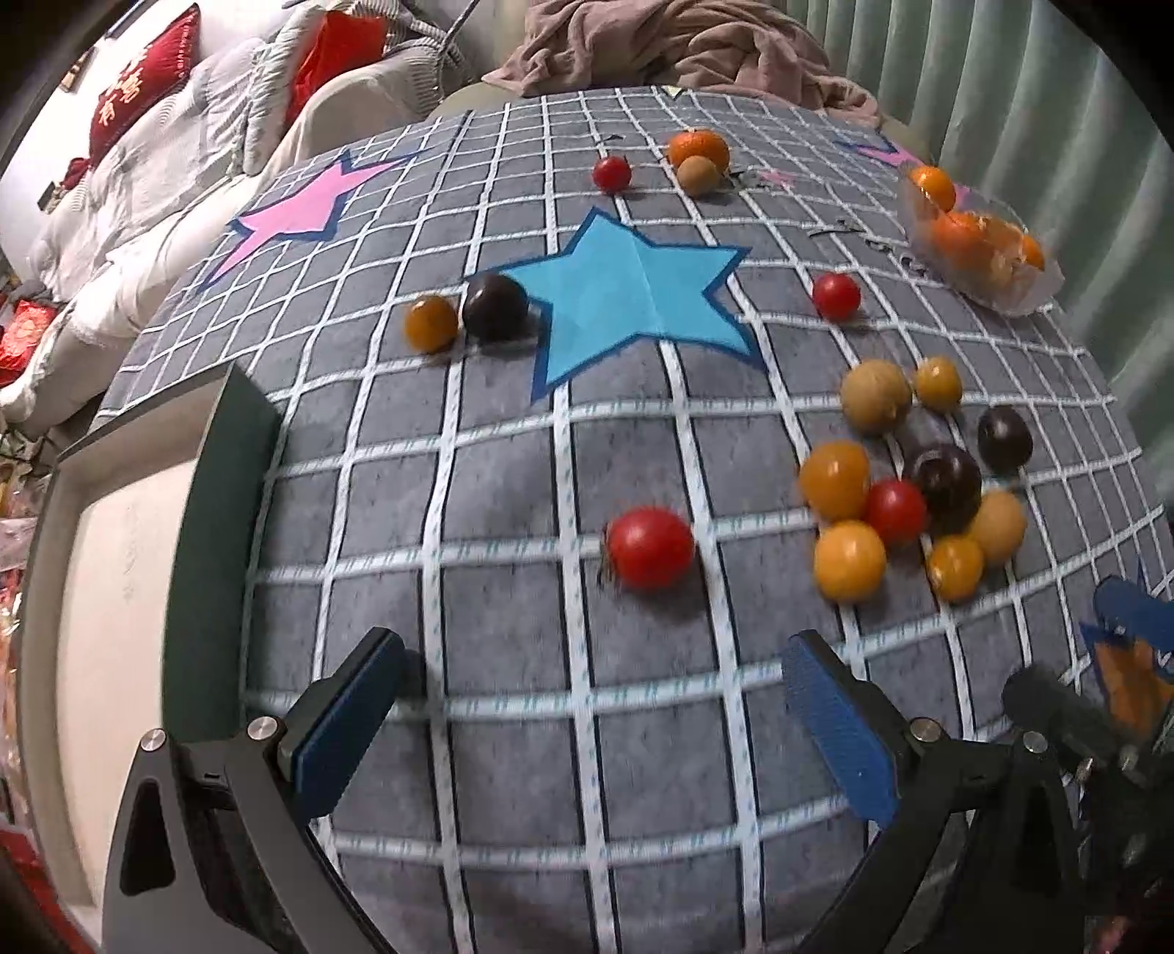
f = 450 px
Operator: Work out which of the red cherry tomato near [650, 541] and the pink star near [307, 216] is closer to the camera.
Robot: The red cherry tomato
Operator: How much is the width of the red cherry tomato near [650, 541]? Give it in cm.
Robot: 2.2 centimeters
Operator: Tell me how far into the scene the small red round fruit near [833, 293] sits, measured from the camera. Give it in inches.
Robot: 6.1 inches
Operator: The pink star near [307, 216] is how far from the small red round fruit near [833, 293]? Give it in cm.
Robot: 37.3 centimeters
